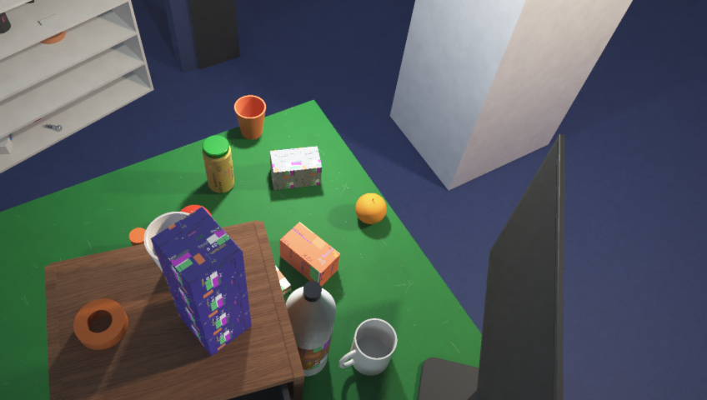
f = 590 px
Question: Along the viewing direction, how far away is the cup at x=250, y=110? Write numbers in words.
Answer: One hundred forty-nine centimetres

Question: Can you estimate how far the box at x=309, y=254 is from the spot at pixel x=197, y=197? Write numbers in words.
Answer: Thirty-three centimetres

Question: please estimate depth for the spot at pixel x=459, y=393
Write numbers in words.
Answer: One hundred eighteen centimetres

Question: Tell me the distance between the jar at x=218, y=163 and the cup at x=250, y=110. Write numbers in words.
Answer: Twenty-four centimetres

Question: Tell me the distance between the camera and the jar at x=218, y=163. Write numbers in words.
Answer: One hundred thirty centimetres

